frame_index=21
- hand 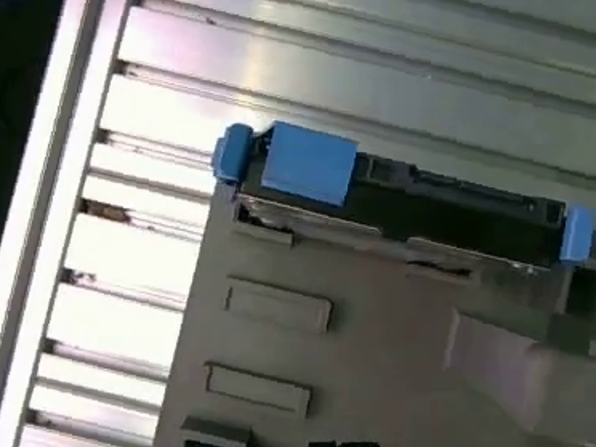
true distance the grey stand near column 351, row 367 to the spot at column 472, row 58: 185 millimetres
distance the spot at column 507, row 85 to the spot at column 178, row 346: 234 millimetres
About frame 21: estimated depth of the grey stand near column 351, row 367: 341 millimetres
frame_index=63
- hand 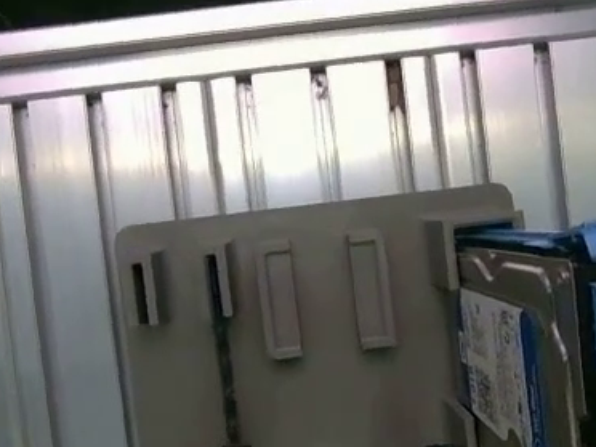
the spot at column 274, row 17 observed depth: 338 millimetres
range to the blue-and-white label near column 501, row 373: 251 millimetres
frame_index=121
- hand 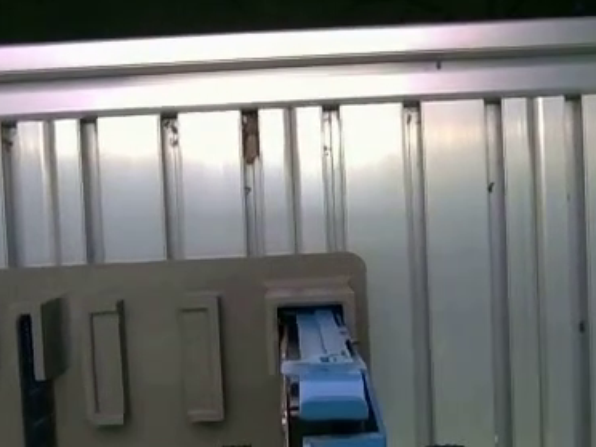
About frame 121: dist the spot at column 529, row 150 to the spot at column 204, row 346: 187 millimetres
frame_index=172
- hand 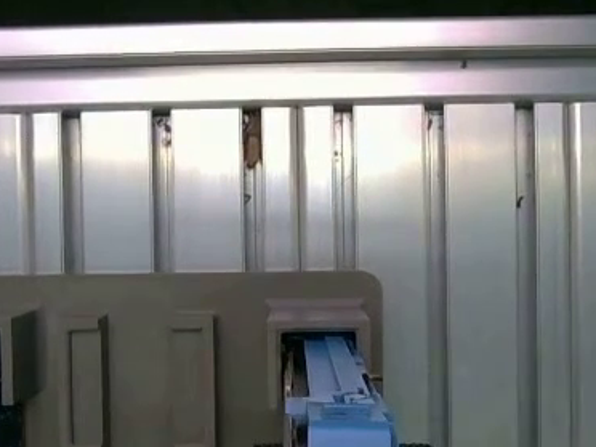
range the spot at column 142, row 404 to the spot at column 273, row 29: 173 millimetres
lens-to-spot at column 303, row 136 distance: 283 millimetres
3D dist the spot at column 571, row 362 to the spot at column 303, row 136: 157 millimetres
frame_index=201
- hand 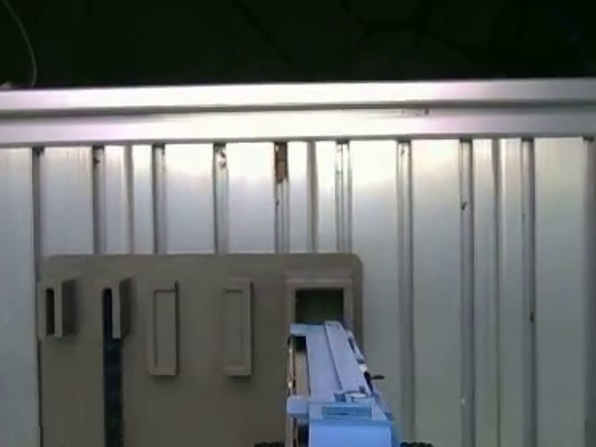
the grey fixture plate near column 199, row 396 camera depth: 408 millimetres
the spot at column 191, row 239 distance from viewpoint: 416 millimetres
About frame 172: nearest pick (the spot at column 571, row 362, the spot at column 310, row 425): the spot at column 310, row 425
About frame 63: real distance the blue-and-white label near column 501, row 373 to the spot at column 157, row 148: 204 millimetres
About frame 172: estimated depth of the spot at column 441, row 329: 284 millimetres
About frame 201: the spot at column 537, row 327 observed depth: 414 millimetres
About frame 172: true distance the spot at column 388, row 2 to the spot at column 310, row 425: 1075 millimetres
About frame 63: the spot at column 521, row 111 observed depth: 341 millimetres
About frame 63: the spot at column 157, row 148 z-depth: 338 millimetres
